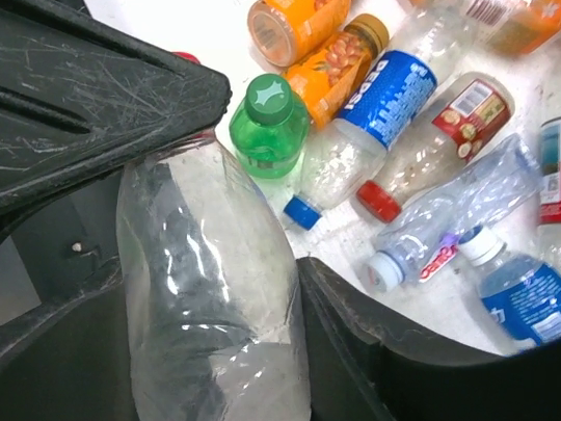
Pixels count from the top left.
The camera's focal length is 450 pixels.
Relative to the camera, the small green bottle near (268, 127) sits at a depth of 11.7in.
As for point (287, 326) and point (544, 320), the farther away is point (544, 320).
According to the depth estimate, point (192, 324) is 4.6in from the camera.
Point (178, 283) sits 4.6in from the camera.
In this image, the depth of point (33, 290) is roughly 16.4in.
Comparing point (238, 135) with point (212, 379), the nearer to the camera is point (212, 379).
